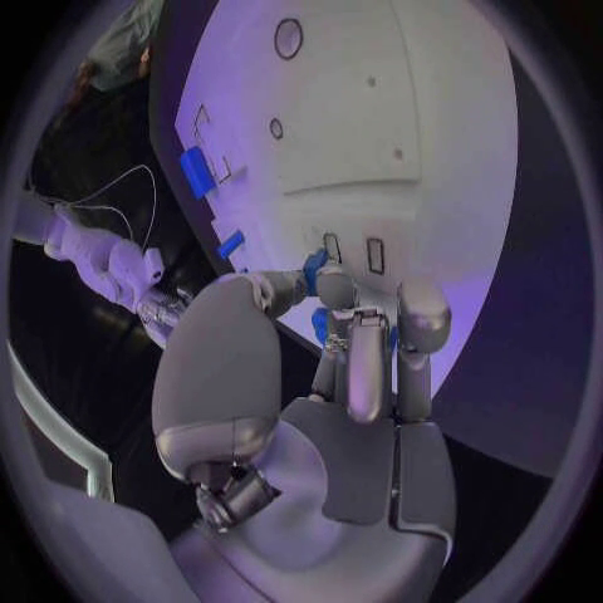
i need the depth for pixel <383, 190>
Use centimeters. I'd say 8.5 cm.
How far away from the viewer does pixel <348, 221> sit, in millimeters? About 111 mm.
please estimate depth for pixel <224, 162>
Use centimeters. Maybe 13.4 cm.
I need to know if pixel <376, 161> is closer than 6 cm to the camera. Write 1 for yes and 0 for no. 0
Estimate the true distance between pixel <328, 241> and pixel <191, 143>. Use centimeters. That's roughly 24.3 cm.
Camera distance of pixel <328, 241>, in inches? 5.2 in or so.
